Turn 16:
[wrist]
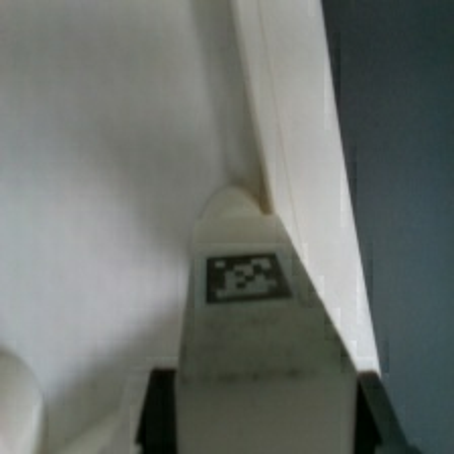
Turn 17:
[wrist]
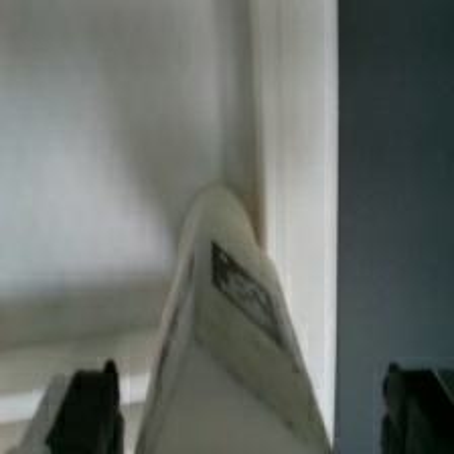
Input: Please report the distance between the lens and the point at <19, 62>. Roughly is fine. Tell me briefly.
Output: Looks like 129 millimetres.
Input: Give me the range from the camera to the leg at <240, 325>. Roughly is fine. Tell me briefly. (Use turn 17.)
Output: Maybe 75 millimetres.
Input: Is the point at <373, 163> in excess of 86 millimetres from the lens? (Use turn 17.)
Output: yes
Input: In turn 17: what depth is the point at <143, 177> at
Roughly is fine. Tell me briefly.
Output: Roughly 137 millimetres.
